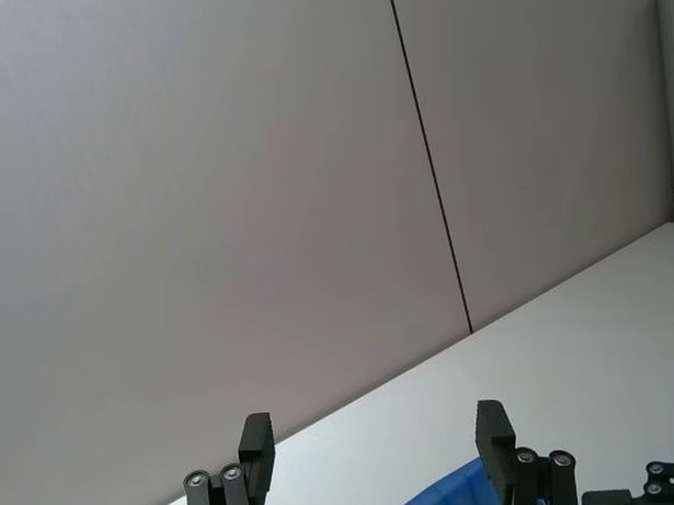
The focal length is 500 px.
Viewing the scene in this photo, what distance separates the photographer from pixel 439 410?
1.759ft

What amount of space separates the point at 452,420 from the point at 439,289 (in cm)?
17.8

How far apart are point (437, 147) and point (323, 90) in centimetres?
16.1

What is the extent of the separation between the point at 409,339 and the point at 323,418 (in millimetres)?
144

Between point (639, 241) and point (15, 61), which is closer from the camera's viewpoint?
point (15, 61)

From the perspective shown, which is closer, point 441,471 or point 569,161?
point 441,471

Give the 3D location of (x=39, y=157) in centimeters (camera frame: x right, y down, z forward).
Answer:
(-25.5, -8.1, 43.2)

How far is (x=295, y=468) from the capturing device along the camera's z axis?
51.4cm

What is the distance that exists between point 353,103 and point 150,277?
281 millimetres

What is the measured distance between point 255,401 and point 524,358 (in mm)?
313

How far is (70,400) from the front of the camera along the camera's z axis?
1.535ft

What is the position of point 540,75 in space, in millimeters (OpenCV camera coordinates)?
(270, -235, 656)

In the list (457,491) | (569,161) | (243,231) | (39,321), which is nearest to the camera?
(457,491)

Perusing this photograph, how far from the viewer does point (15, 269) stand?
435mm

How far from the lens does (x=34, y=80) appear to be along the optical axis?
423 millimetres

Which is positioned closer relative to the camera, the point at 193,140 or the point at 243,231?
the point at 193,140

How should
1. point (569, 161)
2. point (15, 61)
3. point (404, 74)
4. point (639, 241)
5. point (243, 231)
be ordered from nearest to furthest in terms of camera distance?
point (15, 61) < point (243, 231) < point (404, 74) < point (569, 161) < point (639, 241)

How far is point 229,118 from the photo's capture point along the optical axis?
0.496 meters

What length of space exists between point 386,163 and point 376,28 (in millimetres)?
147

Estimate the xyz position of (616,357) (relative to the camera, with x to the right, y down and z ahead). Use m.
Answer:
(0.303, 0.114, 0.533)

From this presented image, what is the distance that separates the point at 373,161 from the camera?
0.572 m

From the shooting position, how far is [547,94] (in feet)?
2.187

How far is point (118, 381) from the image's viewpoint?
48.4 cm
